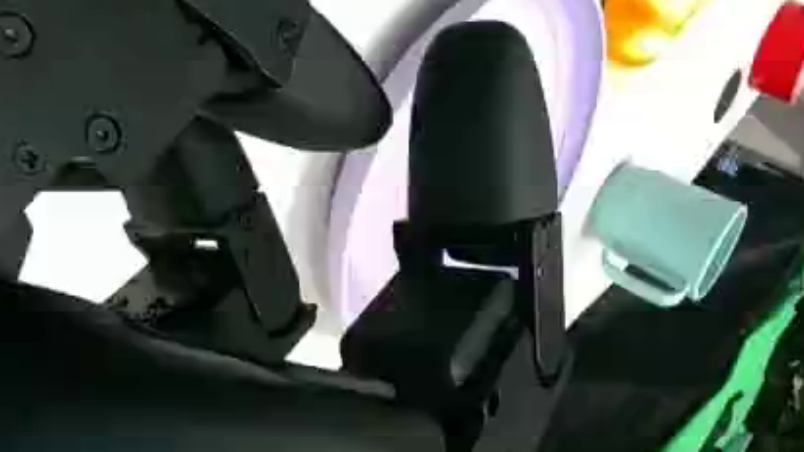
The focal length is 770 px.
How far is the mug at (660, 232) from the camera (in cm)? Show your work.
Actual span ≈ 9.1 cm
Opposite edges: (636, 296), (681, 181)
Span in pixels = √((681 - 636)² + (296 - 181)²) = 123 px
Depth = focal length × actual span / span in pixels = 770 × 9.1 / 123 = 57.0 cm
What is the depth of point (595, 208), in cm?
57.0
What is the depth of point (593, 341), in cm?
103.8
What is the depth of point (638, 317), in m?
1.064
